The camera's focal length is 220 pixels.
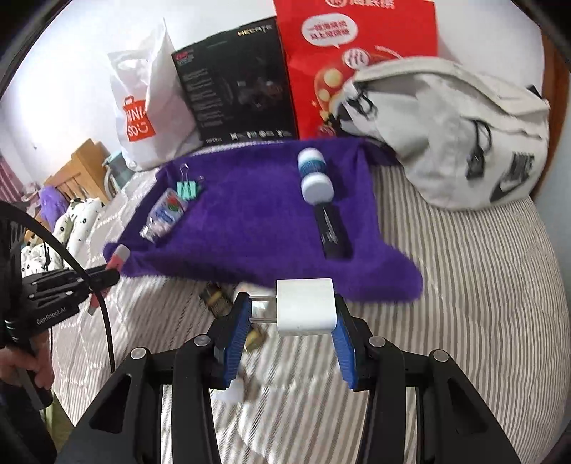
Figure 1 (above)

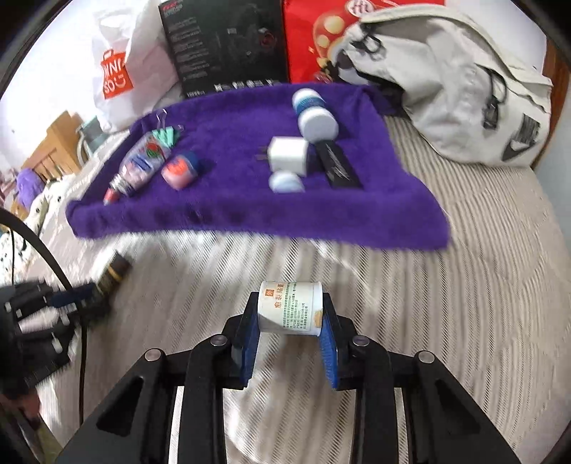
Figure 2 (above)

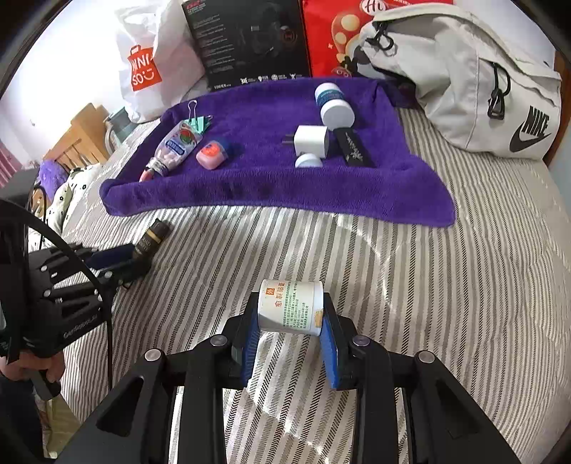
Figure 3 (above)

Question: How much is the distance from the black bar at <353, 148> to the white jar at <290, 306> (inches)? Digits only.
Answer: 6.2

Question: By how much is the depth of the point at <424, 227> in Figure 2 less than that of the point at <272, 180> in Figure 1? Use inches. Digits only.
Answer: 6.7

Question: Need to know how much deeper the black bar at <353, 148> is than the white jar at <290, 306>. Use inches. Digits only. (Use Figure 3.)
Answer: 3.4

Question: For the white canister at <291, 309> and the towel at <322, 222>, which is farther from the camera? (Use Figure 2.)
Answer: towel

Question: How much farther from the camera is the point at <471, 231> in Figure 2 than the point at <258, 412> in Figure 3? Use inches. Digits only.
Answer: 1.5

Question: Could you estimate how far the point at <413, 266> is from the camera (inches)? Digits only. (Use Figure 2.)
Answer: 5.4

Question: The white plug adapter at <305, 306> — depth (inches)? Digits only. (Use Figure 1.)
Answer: 4.0

